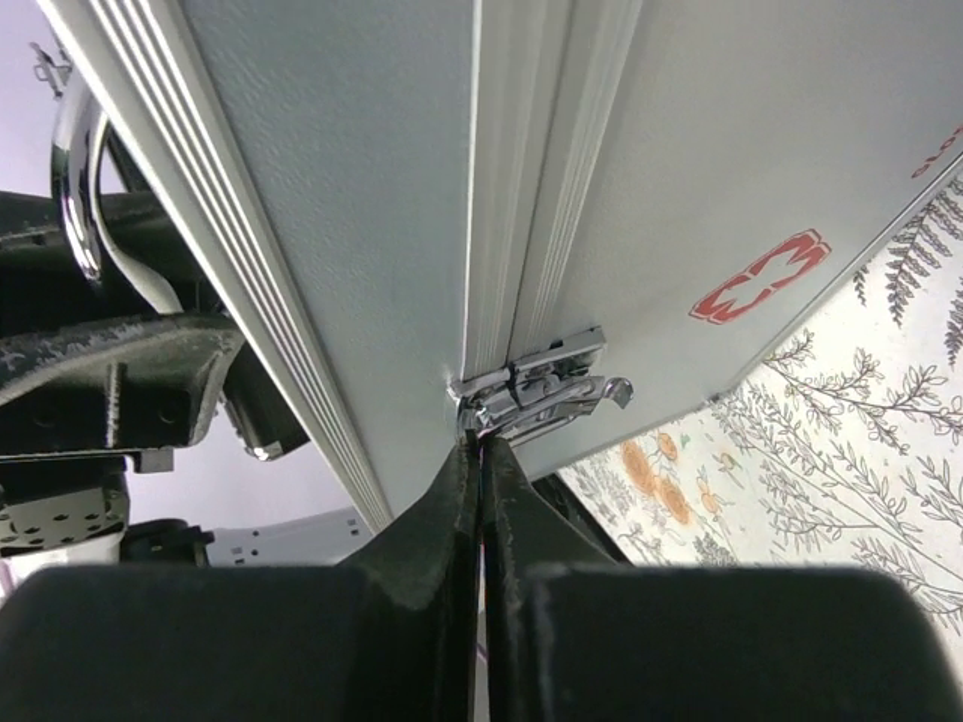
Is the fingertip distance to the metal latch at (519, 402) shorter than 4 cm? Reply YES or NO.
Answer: YES
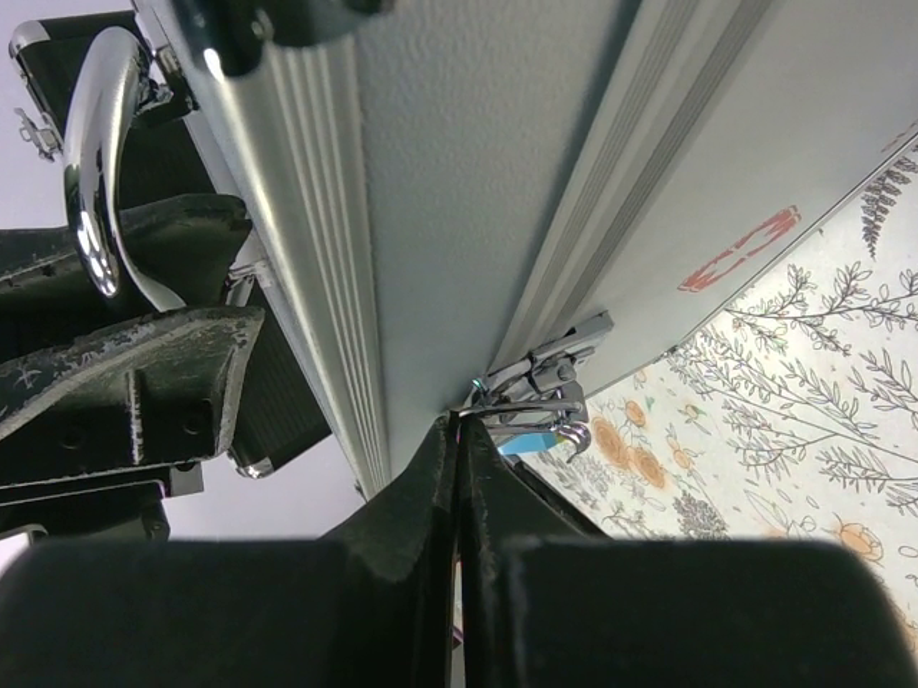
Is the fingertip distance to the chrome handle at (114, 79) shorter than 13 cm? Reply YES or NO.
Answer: YES
